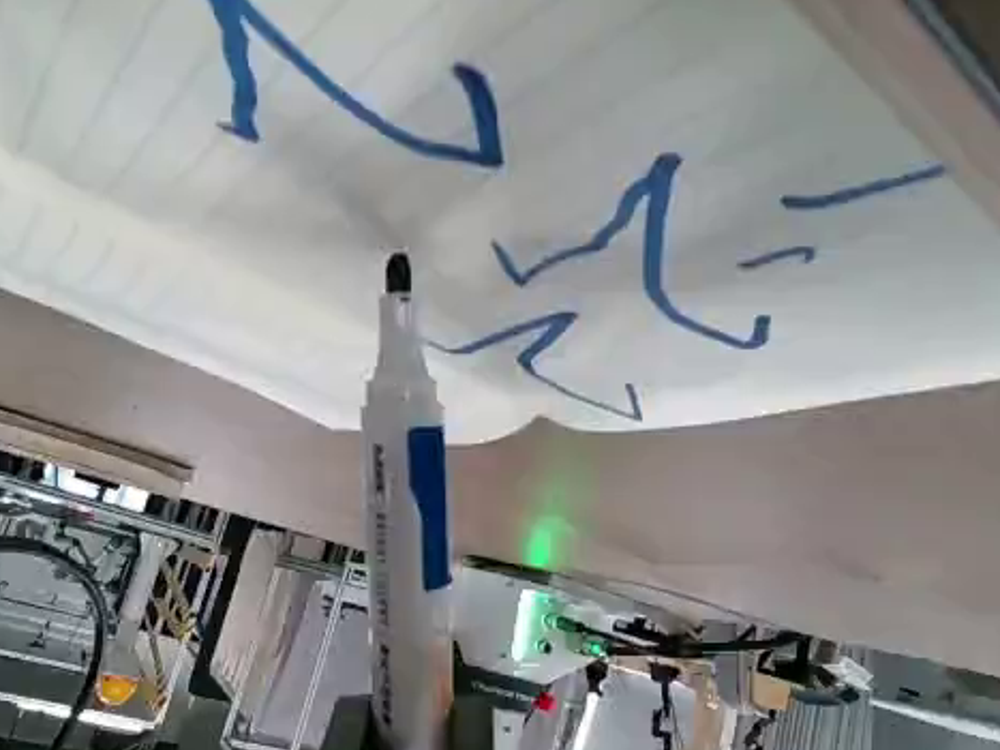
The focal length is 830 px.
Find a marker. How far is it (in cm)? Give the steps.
Position in the image: (403, 414)
Endpoints: (372, 602), (447, 599)
Size in pixels = √((447 - 372)² + (602 - 599)²) = 75 px
Real size ≈ 1.2 cm
Distance from the camera = focal length × real size / size in pixels = 830 × 1.2 / 75 = 13.3 cm
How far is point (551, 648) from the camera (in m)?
0.887
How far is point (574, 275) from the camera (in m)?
0.151
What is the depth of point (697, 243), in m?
0.130
